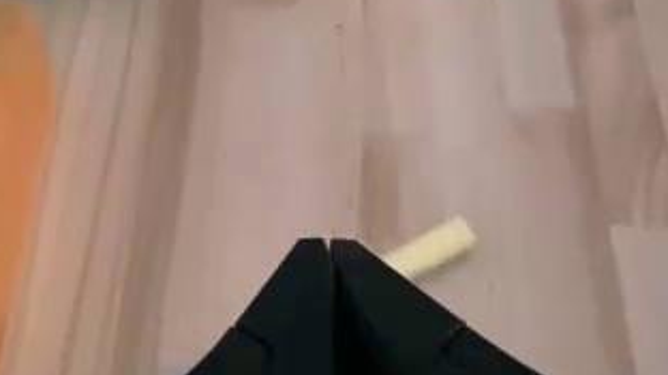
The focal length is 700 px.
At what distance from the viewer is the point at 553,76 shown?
1.527 ft

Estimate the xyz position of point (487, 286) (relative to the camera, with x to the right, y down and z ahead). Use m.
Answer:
(0.084, 0.055, 0.401)

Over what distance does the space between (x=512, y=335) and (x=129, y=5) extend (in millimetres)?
338

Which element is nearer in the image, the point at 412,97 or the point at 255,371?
the point at 255,371

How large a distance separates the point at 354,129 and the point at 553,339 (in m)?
0.167

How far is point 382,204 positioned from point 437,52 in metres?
0.120

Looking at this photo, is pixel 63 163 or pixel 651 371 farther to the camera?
pixel 63 163

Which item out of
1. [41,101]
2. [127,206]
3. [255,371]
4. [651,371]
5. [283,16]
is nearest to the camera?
[255,371]

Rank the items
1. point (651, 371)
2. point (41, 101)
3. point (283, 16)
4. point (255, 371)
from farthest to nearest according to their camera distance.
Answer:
point (283, 16) > point (41, 101) > point (651, 371) > point (255, 371)

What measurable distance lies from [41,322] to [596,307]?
1.014ft

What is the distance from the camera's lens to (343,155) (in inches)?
17.15

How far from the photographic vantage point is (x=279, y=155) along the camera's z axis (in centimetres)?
43.5

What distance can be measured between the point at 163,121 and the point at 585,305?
0.275 m

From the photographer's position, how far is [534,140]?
0.443 metres

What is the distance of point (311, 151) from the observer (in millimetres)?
437

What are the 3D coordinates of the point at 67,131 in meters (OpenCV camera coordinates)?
(-0.176, -0.037, 0.440)

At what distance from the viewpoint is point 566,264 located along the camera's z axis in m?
0.407

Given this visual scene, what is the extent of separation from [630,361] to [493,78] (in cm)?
18.8

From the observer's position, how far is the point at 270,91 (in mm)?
456

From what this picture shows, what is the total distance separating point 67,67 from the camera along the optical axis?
0.462 m

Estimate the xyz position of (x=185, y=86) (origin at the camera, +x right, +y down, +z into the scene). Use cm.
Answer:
(-10.1, -6.8, 45.7)

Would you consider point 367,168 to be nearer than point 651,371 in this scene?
No

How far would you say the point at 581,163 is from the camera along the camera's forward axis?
43.7 cm
